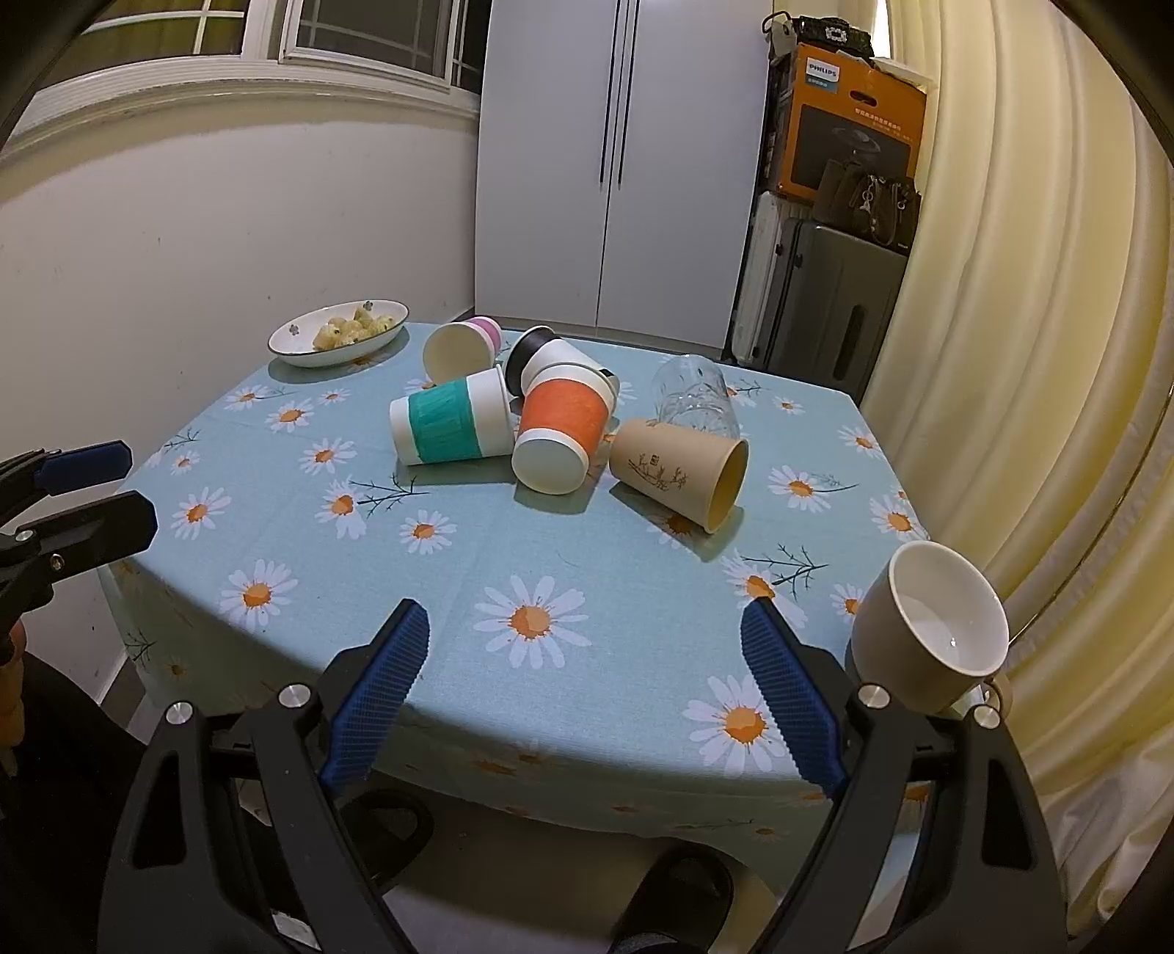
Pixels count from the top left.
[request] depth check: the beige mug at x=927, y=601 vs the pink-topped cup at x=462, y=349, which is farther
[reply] The pink-topped cup, it's more distant.
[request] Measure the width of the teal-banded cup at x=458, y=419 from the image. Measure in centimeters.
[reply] 5.9 cm or so.
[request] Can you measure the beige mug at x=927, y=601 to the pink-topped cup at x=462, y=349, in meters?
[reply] Straight line: 0.454 m.
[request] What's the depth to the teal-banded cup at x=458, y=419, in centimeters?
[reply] It's about 32.2 cm away.
